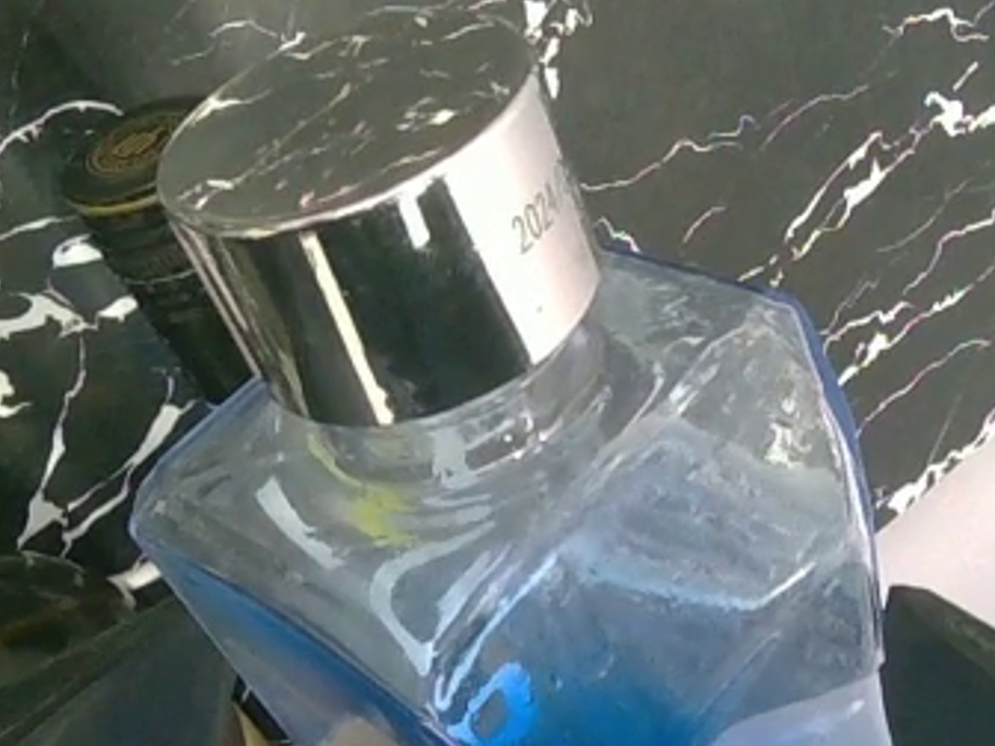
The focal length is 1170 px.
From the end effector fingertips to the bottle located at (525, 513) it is 36 millimeters.
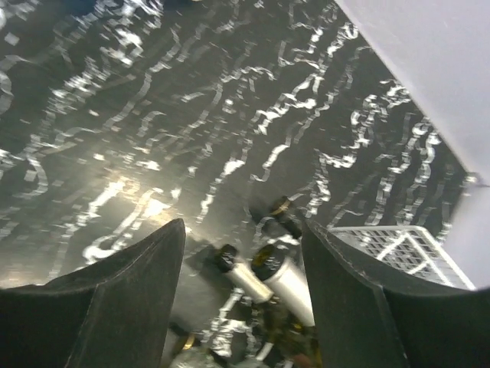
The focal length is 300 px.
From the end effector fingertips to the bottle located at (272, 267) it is 86 millimeters.
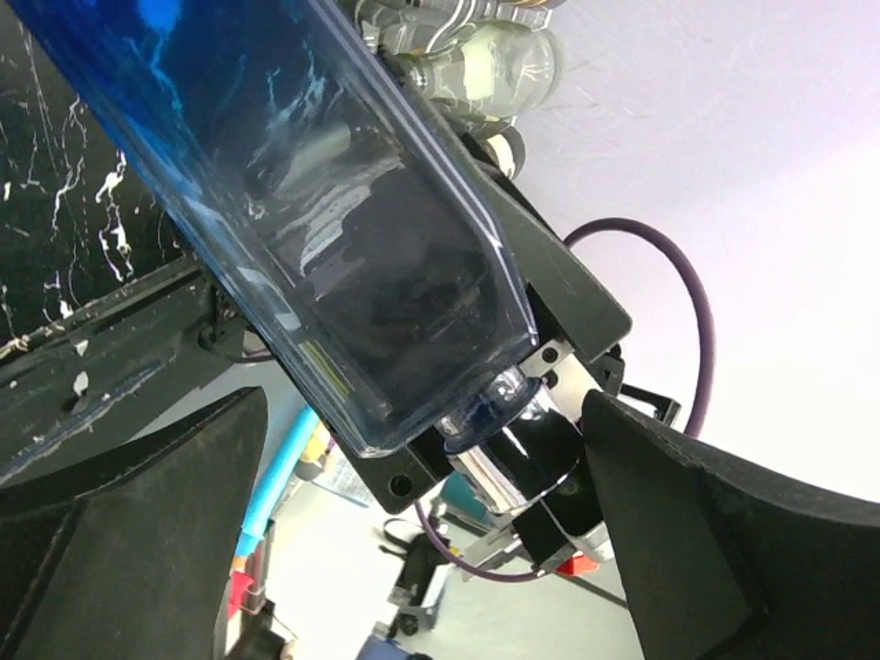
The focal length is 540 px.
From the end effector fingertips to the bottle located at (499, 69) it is 419 millimeters.
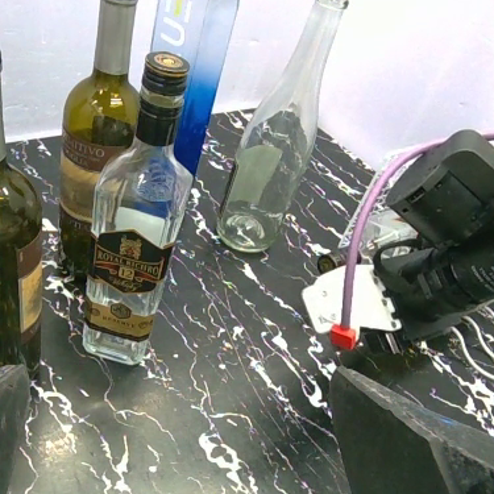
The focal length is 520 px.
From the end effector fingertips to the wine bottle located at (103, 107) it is 347 millimeters.
